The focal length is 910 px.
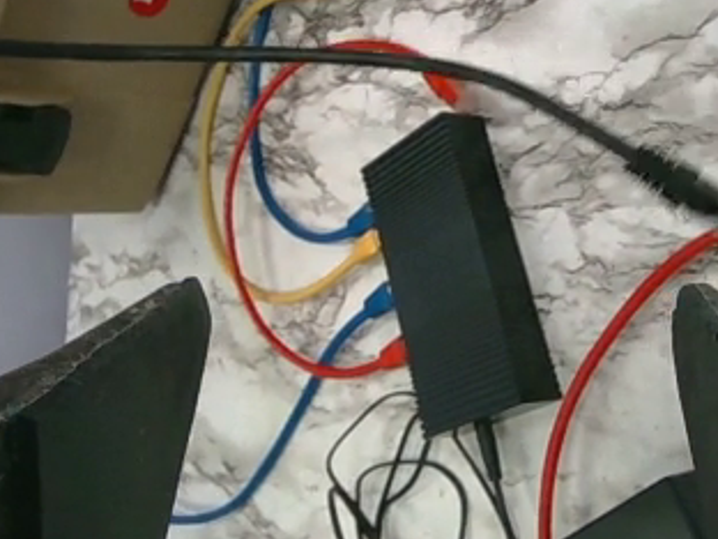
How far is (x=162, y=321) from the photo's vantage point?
5.29 inches

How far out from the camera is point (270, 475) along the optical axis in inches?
22.79

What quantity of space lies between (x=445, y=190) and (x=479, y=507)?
15.3 centimetres

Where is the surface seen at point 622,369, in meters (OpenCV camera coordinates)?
(0.110, 0.042, 0.372)

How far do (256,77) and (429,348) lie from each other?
10.04 inches

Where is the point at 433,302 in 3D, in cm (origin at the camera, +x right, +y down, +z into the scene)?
(3.6, 1.5, 42.4)

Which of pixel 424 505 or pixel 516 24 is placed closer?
pixel 516 24

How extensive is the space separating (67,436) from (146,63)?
1.744 ft

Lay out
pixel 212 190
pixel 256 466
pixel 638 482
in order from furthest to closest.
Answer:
pixel 212 190 → pixel 256 466 → pixel 638 482

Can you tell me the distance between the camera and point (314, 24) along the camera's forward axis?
54.7cm

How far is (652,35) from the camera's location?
358 mm

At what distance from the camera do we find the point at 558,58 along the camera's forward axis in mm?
399

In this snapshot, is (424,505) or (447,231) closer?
(447,231)

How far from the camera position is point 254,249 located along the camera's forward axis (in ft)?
1.953

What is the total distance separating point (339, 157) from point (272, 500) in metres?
0.215

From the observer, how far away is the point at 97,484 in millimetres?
113

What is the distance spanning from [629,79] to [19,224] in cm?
62.9

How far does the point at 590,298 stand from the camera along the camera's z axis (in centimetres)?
38.5

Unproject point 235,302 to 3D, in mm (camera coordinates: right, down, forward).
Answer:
(-79, 21, 611)

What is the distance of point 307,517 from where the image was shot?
21.55 inches

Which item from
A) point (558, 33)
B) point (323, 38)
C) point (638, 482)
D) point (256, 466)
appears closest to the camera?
point (638, 482)

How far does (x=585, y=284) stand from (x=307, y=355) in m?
0.211

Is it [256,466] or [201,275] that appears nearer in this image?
[256,466]
